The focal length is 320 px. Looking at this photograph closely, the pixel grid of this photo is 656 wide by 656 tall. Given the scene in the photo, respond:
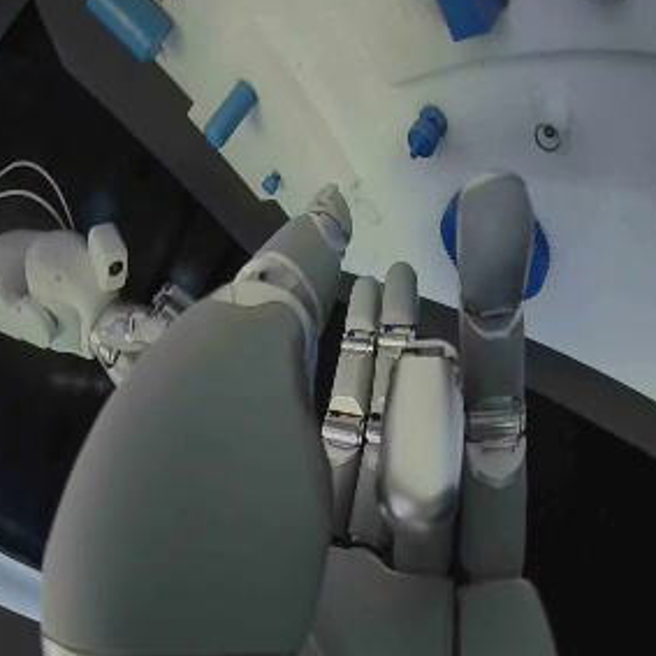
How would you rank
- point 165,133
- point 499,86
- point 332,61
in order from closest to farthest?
point 499,86 < point 332,61 < point 165,133

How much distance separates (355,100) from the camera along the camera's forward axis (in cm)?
15.2

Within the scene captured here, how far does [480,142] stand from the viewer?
4.75 inches

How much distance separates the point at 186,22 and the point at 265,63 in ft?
0.24

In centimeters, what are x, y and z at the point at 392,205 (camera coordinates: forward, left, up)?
(20.4, -4.4, 6.5)

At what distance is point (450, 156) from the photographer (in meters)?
0.14

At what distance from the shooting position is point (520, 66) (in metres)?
0.08

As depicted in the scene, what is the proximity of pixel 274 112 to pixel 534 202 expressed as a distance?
0.16m

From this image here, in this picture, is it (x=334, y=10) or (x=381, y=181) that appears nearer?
(x=334, y=10)

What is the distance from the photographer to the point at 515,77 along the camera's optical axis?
88 millimetres

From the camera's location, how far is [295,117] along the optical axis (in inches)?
7.25

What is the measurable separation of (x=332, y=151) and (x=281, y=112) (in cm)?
3.9

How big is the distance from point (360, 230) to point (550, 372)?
0.598 ft

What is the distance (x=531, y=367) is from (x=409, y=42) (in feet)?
0.74

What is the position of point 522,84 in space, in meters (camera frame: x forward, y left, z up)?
(0.088, -0.070, 0.068)

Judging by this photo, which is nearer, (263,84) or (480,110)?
(480,110)

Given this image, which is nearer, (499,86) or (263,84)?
(499,86)

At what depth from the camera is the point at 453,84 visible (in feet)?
0.35

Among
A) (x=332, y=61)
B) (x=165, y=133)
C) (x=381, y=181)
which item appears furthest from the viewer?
(x=165, y=133)

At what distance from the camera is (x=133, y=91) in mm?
333

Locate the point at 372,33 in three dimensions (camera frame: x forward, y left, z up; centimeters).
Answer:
(10.5, -2.0, 9.3)

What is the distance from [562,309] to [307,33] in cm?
18.0

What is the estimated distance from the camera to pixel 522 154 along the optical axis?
0.359 ft
